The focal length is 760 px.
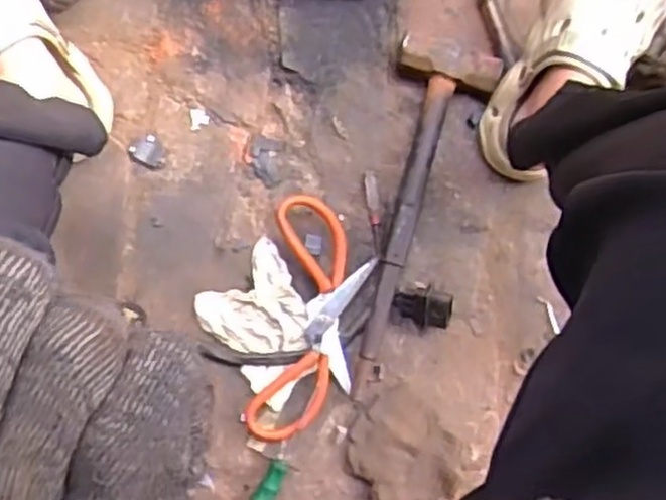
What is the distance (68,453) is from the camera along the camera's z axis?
149mm

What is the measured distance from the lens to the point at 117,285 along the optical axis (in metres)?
0.710

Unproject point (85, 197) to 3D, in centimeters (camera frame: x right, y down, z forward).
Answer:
(-23.1, -4.9, 71.8)

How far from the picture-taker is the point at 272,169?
739mm

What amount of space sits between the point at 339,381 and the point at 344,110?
0.263 m

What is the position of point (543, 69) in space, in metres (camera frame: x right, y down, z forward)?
(0.186, -0.159, 0.665)

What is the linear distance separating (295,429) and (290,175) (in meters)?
0.241

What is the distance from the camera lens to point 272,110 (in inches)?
29.26

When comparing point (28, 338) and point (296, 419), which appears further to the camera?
point (296, 419)

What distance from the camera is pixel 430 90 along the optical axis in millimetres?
727

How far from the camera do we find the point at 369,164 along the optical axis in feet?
2.444

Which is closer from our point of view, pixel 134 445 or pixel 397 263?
pixel 134 445

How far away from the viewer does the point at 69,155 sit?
53.2 centimetres

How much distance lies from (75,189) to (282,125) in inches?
8.04

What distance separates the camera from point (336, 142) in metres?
0.747

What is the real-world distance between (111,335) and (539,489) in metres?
0.251

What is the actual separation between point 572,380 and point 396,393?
39.1 centimetres

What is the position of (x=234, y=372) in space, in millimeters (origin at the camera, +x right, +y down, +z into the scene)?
(-92, 114, 712)

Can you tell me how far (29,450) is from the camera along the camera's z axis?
0.144m

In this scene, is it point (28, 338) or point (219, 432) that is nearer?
point (28, 338)

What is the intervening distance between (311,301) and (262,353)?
0.066 meters
